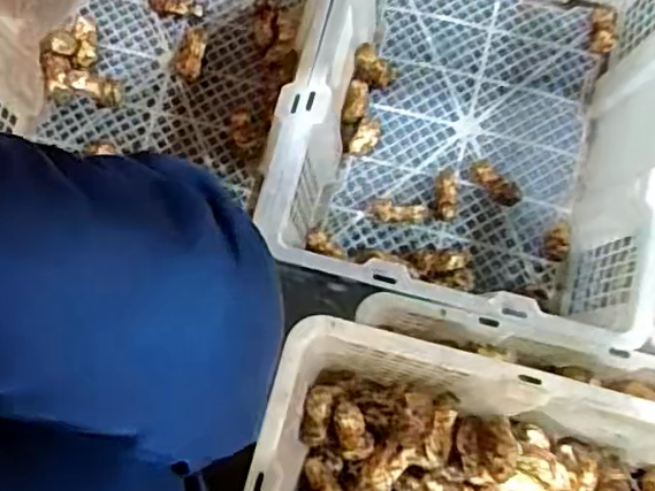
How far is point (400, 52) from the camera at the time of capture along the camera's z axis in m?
0.83

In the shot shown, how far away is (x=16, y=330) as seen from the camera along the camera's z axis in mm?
288

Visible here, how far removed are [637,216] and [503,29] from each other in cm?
29.9

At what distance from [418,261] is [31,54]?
1.632 ft

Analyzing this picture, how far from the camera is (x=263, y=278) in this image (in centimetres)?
30.7

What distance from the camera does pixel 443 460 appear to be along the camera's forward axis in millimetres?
557

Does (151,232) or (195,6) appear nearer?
(151,232)

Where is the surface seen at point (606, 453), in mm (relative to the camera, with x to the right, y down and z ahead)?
(233, 175, 593)

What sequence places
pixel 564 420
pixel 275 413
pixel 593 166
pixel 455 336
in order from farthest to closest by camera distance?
1. pixel 593 166
2. pixel 455 336
3. pixel 564 420
4. pixel 275 413

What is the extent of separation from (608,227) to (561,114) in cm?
16.8

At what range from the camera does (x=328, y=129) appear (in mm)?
786

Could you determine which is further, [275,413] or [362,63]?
[362,63]

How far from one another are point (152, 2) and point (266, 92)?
0.19 meters

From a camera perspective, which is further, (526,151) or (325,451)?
(526,151)

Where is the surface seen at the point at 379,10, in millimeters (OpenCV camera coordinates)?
(63, -287, 849)

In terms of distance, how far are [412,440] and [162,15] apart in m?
0.59

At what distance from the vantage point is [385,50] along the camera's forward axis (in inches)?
32.81

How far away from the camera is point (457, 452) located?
0.56 m

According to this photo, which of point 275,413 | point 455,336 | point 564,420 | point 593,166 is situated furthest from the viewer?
point 593,166

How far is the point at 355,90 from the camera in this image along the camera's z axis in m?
0.81

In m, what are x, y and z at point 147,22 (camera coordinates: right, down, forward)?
(-0.220, -0.273, 0.835)

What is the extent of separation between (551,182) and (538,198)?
0.99 inches

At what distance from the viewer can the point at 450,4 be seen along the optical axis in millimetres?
845
